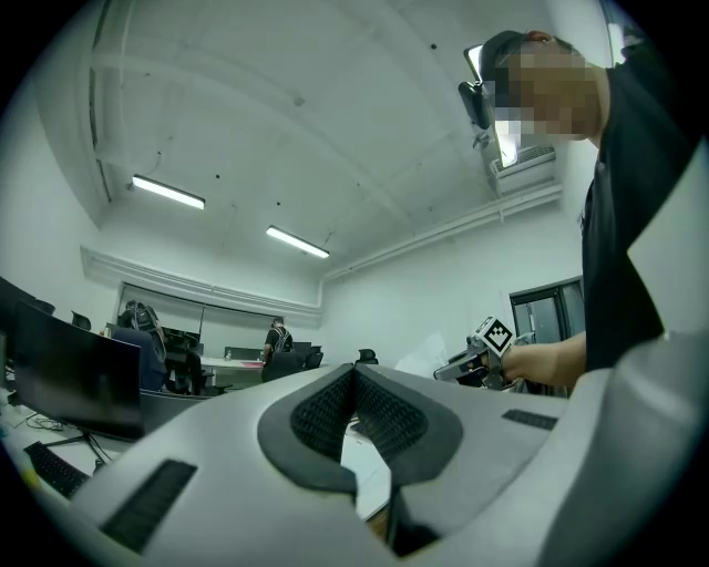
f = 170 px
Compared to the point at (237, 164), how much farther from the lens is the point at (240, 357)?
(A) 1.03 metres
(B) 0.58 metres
(A)

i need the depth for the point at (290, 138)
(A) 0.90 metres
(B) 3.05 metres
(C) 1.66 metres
(C)

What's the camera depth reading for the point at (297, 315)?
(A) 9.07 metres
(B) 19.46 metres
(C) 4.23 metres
(C)

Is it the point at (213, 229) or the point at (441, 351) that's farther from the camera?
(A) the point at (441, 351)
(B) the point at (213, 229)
(B)

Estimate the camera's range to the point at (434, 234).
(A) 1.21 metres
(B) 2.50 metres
(B)

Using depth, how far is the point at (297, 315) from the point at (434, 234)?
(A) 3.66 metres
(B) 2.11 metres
(A)

